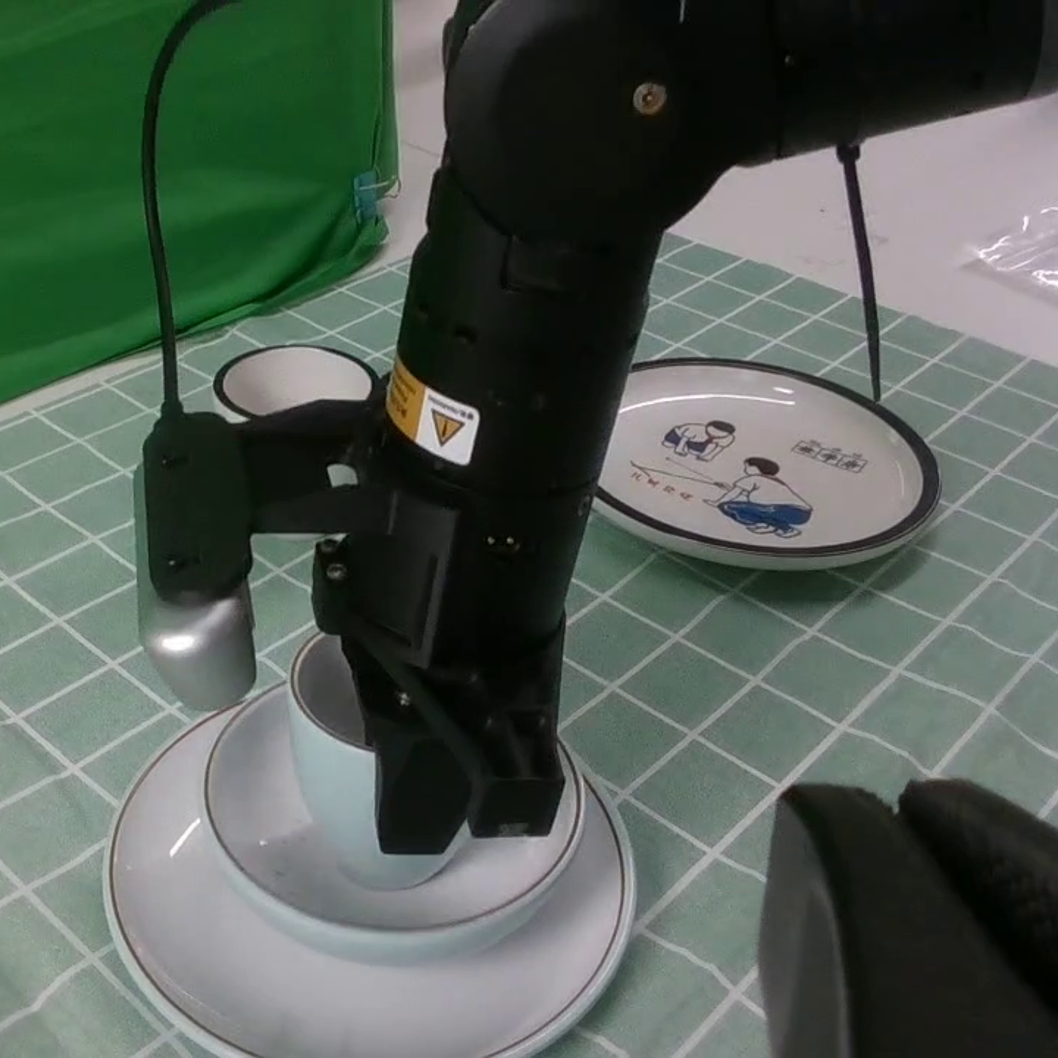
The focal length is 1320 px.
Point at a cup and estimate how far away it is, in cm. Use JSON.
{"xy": [284, 376], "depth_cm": 63.0}
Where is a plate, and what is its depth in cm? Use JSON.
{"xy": [767, 475], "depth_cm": 69.0}
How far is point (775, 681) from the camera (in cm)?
56.7
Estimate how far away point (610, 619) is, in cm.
60.0
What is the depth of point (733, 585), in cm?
62.3
